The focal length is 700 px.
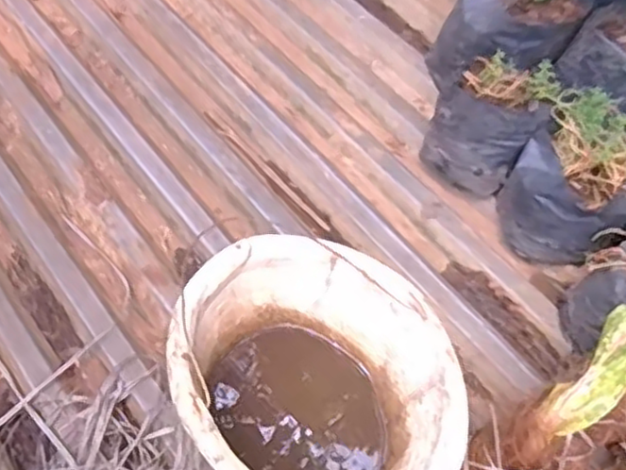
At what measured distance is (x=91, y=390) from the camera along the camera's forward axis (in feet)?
2.353

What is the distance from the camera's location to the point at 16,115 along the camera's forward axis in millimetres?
908

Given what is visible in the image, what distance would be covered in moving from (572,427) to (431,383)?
0.402 feet

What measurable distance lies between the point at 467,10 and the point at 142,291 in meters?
0.528

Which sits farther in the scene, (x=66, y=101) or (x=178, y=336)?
(x=66, y=101)

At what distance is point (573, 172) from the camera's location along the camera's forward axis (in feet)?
2.647

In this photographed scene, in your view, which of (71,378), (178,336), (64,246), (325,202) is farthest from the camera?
(325,202)

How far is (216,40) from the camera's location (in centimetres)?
105.1

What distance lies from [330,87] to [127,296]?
1.410 ft

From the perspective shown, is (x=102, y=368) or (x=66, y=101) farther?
(x=66, y=101)

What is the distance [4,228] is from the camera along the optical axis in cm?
81.0

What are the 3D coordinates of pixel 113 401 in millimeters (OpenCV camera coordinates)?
(-204, 170, 689)

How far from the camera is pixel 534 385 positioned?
2.383ft

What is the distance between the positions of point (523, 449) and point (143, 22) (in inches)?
30.49

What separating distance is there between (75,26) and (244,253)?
0.583 m

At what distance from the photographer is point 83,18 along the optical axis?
1021mm

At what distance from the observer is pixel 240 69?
101.9cm

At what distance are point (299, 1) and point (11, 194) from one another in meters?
0.533

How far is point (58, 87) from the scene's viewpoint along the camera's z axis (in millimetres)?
937

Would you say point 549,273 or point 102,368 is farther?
point 549,273

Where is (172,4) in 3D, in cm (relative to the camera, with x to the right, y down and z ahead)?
(-21.7, -35.3, 106.4)

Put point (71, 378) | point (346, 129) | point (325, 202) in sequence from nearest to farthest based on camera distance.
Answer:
point (71, 378) < point (325, 202) < point (346, 129)

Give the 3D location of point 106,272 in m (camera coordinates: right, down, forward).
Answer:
(-0.245, 0.044, 0.802)
